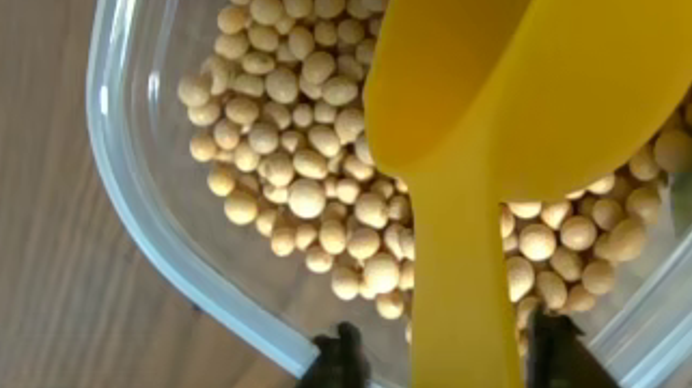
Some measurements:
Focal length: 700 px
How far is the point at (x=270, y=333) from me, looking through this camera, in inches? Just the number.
5.6
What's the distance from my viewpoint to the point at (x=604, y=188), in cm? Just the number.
12.1
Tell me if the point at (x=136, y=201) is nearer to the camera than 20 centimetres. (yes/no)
yes
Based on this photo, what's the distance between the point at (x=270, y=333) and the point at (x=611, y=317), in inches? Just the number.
2.6
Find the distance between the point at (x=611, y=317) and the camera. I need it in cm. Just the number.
11.7
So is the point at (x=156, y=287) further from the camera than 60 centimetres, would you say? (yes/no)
no
